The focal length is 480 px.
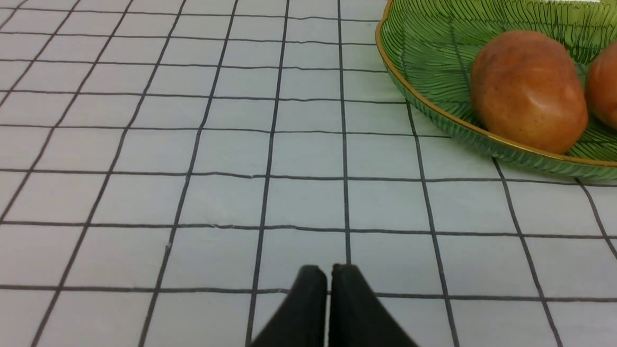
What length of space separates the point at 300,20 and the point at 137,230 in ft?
0.805

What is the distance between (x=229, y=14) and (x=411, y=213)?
0.842ft

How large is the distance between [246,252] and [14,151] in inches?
6.48

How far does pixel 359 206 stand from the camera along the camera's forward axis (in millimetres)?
272

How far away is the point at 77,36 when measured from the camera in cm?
39.0

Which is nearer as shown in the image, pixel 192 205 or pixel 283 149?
pixel 192 205

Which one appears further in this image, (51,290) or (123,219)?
(123,219)

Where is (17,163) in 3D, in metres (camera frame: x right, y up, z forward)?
(-0.173, 0.006, 0.292)

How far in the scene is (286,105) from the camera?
33.6 centimetres

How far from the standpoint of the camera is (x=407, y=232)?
0.854 feet

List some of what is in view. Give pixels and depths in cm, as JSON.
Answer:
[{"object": "green plate", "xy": [429, 43], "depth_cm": 38.2}]

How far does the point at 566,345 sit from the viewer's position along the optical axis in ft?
0.711

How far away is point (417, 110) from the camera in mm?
334

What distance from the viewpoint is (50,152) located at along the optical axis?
0.299 meters

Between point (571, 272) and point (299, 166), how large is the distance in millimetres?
160

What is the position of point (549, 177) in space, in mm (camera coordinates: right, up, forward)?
(147, -3, 290)

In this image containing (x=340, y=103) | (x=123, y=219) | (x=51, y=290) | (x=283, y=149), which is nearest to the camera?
(x=51, y=290)

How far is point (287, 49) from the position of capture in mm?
386
